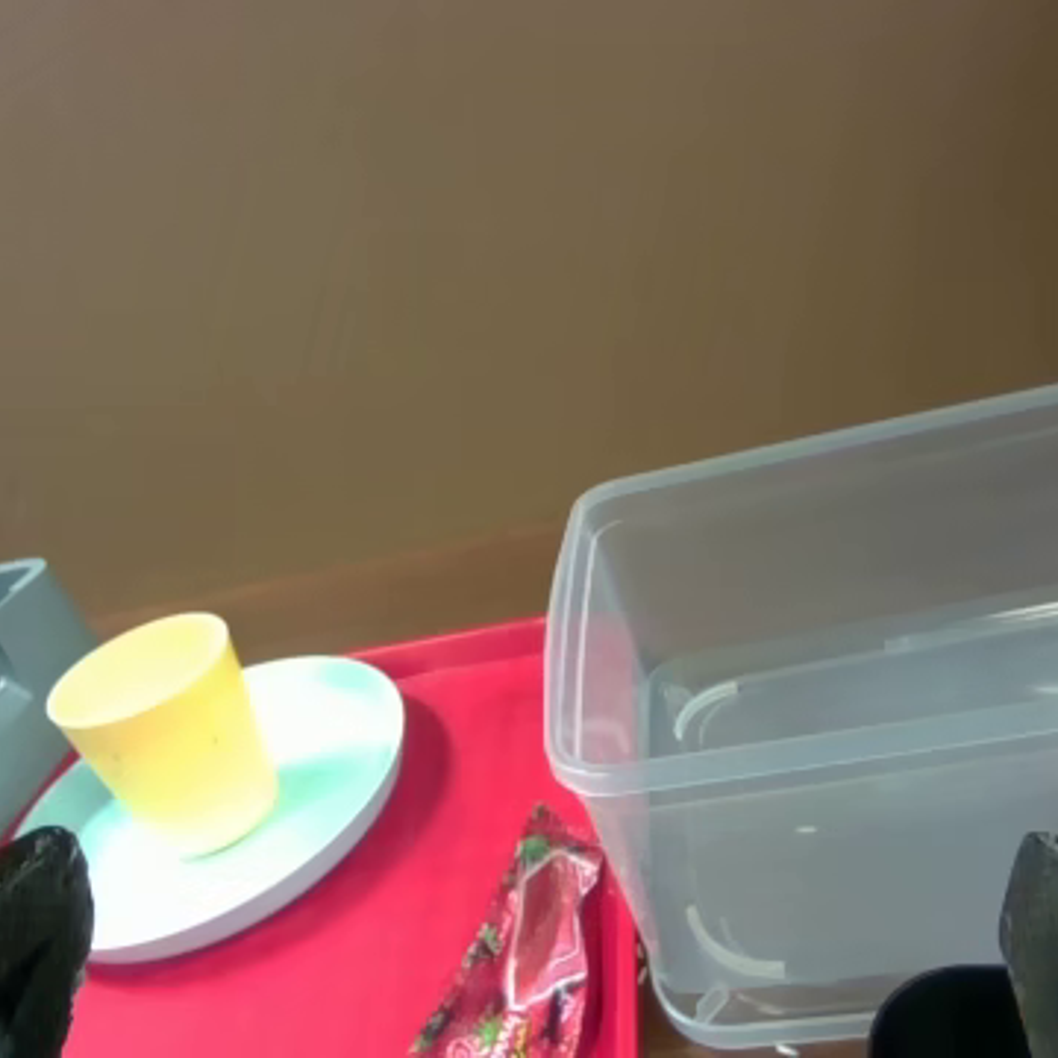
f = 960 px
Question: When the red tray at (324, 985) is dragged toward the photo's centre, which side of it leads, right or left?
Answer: Right.

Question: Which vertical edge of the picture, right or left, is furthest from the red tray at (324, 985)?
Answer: Right.

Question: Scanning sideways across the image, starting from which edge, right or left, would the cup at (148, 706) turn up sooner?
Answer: Left.

